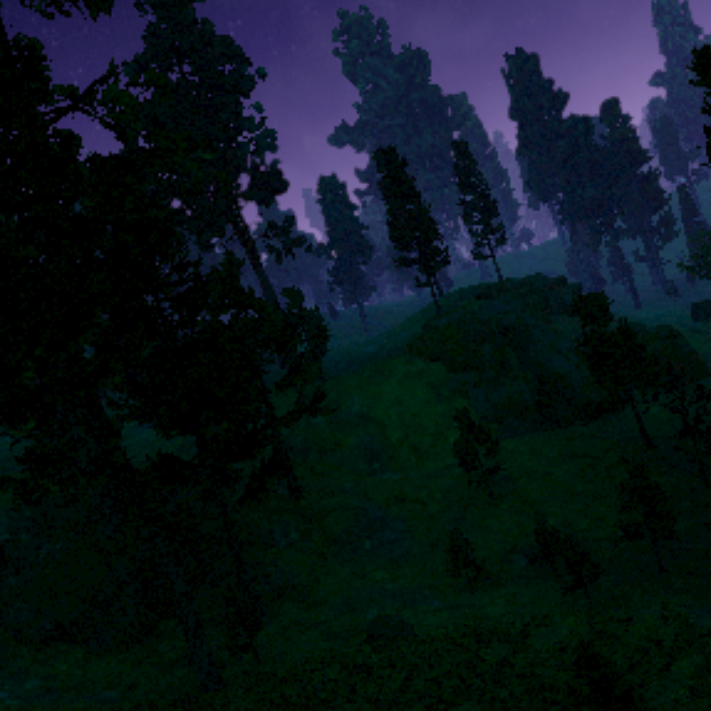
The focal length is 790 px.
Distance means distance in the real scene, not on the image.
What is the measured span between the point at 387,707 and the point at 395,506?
21261 millimetres

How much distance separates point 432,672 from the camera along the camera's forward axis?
112 feet

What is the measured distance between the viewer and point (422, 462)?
2375 inches

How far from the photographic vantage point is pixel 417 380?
214ft

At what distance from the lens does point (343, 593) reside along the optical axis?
4346 centimetres

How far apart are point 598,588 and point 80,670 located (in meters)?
24.9

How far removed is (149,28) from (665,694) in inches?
2966

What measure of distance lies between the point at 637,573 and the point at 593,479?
10.7 m

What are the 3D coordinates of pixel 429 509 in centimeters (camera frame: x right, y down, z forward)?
(510, 967, 5090)

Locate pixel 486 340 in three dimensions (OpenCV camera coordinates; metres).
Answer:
(11.10, -1.21, 64.07)

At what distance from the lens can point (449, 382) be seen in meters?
64.4

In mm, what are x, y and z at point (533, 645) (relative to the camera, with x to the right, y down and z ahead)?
(7893, 12423, 34179)

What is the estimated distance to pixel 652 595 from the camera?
37053mm

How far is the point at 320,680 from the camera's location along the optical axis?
35.4 m

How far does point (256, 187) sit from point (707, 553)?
179 ft

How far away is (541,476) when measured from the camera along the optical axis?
170 ft

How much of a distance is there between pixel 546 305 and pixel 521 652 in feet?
159

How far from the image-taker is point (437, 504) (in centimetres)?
5117
